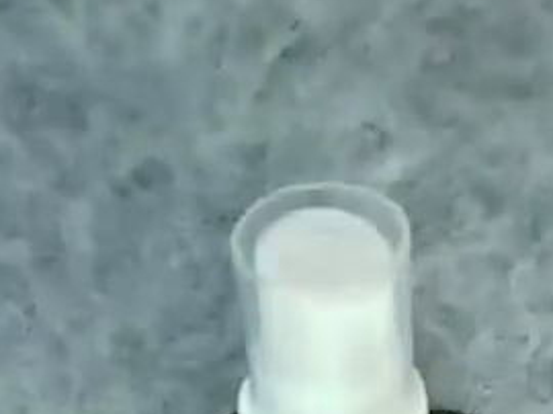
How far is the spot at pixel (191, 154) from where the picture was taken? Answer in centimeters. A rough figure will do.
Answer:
Around 10 cm.
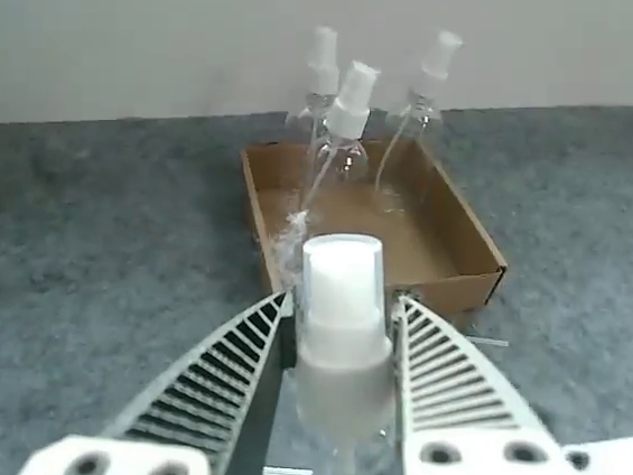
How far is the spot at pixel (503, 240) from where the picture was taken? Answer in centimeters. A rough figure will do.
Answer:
Around 38 cm.
